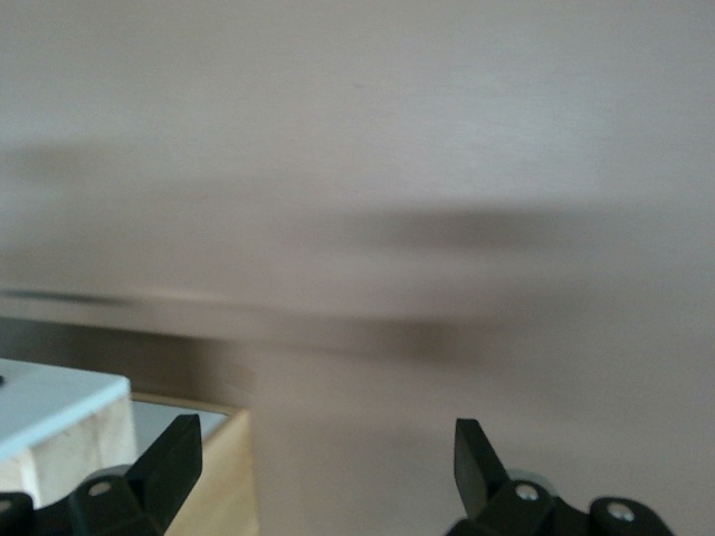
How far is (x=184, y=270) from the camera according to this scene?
0.377 meters

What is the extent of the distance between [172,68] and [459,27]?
0.223m

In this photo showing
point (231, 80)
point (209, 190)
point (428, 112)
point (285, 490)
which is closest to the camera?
point (428, 112)

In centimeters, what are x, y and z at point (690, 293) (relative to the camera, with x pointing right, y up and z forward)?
(21.3, -1.5, 27.6)

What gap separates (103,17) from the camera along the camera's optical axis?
34.9 centimetres

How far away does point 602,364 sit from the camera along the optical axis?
0.299 metres

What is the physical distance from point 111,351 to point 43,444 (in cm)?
19.2

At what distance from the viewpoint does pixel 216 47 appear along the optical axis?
328mm

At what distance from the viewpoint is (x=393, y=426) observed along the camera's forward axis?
0.353 m

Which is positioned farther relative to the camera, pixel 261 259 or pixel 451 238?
pixel 261 259

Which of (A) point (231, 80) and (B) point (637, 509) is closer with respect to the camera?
(B) point (637, 509)

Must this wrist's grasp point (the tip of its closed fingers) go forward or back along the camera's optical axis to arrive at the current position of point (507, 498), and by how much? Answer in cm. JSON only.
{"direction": "back", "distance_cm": 6.2}

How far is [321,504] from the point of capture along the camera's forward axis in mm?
390

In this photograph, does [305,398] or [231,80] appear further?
[305,398]

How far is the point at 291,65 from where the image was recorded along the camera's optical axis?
1.035 ft

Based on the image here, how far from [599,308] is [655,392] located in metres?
0.070

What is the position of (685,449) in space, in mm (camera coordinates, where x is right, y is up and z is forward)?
(225, -124, 296)

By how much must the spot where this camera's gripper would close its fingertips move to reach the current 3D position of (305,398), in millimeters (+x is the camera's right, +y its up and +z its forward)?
(-36, -51, 207)

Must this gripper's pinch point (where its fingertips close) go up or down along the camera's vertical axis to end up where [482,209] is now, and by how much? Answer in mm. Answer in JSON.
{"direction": "up", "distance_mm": 102}

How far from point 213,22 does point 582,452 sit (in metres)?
0.424

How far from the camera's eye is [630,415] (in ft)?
0.988

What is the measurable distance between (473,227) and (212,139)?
0.705ft

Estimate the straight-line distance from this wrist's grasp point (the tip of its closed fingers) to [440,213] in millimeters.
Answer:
188

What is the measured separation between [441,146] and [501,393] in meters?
0.186

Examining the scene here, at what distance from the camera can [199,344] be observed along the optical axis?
38.9cm

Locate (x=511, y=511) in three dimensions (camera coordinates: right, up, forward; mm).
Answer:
(34, -55, 97)

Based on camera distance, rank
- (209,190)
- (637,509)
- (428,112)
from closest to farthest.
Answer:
(637,509), (428,112), (209,190)
